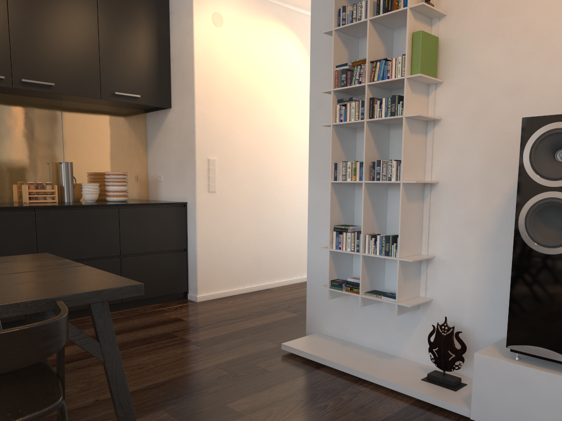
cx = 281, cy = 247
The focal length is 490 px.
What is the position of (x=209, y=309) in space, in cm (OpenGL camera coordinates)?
(-60, -53, -410)

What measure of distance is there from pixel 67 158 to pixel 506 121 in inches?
140

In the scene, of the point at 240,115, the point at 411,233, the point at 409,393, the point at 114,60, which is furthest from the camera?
the point at 240,115

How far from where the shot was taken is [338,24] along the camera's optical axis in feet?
8.93

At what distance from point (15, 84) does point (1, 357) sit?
293 centimetres

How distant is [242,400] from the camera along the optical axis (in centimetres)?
238

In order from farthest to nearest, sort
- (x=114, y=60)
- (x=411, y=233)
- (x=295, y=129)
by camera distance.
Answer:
(x=295, y=129) → (x=114, y=60) → (x=411, y=233)

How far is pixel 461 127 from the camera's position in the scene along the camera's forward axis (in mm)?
2449

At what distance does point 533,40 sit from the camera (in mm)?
2174

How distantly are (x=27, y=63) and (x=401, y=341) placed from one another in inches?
129

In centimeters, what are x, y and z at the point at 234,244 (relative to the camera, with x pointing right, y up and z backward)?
(-44, 2, -458)

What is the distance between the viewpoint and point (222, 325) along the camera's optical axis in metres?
3.63

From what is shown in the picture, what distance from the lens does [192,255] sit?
171 inches

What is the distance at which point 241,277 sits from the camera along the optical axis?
467cm

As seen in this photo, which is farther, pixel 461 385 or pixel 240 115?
pixel 240 115

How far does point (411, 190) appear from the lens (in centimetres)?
253

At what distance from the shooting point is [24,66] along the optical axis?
3.55 meters

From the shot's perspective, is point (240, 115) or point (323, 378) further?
point (240, 115)

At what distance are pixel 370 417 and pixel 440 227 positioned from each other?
1049mm

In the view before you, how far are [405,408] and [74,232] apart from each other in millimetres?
2709

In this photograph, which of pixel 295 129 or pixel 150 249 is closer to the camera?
pixel 150 249

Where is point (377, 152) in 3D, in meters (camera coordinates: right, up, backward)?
(0.53, 0.53, -2.69)

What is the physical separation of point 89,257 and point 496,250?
291cm
